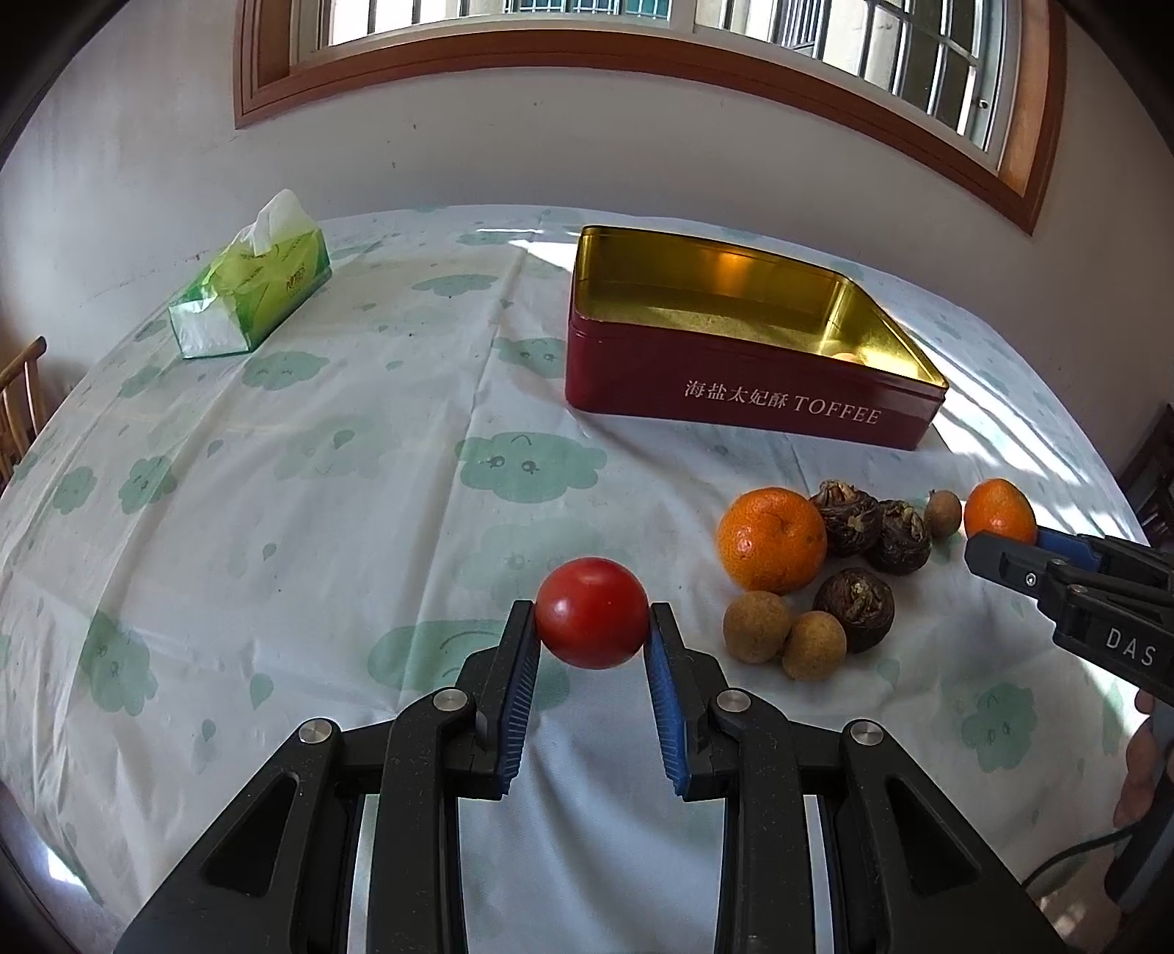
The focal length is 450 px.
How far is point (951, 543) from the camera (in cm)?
19.1
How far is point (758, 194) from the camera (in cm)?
56.0
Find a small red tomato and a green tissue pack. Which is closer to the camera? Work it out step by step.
Small red tomato: at (588, 607), depth ≈ 10.4 cm
Green tissue pack: at (275, 263), depth ≈ 25.8 cm
Depths: 10.4 < 25.8
Closer to the camera: small red tomato
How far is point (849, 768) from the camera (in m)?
0.056
